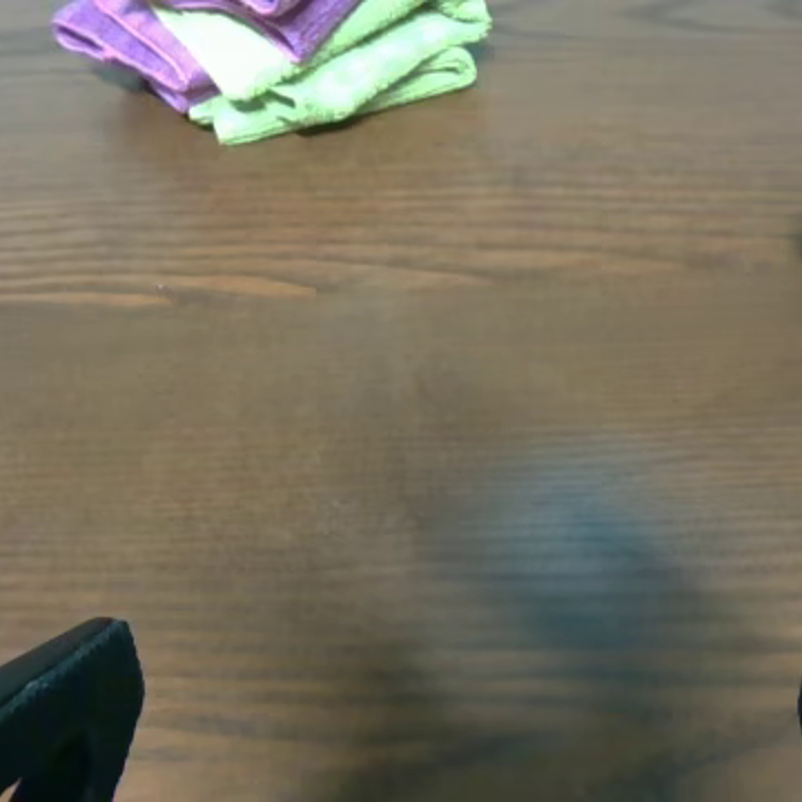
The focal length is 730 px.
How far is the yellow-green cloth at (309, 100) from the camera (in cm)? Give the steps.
Physical size ≈ 14.8 cm
Edges: (211, 124), (473, 62)
Size in the image = √((473 − 211)² + (124 − 62)²) = 269 px
Depth = focal length × physical size ÷ size in the image = 730 × 14.8 ÷ 269 = 40.2 cm
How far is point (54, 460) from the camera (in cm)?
25.8
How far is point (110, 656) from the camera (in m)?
0.090
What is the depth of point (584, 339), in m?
0.290
